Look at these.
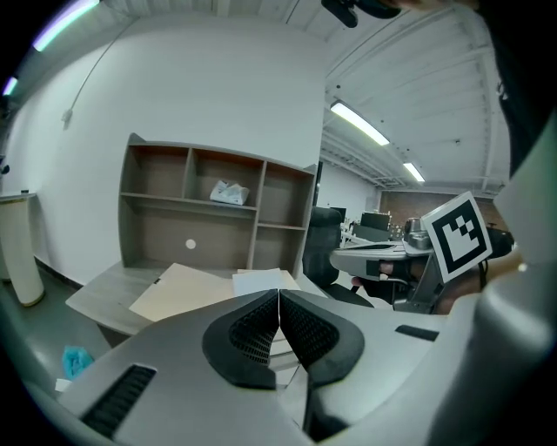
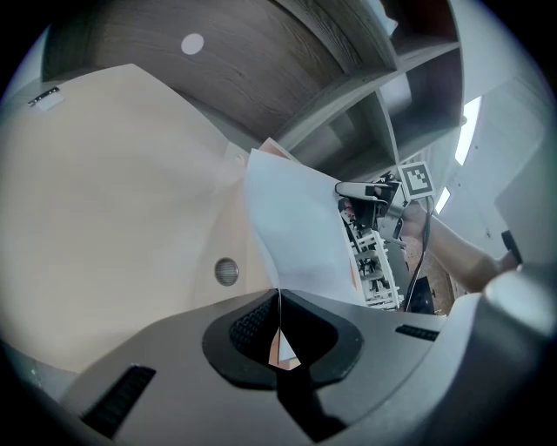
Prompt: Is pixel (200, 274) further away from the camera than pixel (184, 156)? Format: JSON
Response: {"answer": false}

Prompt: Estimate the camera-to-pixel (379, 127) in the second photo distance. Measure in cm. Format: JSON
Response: {"answer_cm": 24.3}

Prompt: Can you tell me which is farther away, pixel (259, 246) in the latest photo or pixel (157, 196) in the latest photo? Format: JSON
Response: {"answer": "pixel (259, 246) in the latest photo"}

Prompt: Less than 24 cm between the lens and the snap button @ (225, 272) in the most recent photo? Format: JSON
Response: {"answer": true}

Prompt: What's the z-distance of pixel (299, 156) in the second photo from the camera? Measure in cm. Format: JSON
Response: {"answer_cm": 41.1}

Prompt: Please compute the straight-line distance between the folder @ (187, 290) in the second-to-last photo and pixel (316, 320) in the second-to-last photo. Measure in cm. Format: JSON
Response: {"answer_cm": 49.7}

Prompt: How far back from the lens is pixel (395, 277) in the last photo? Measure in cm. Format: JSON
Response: {"answer_cm": 150.9}

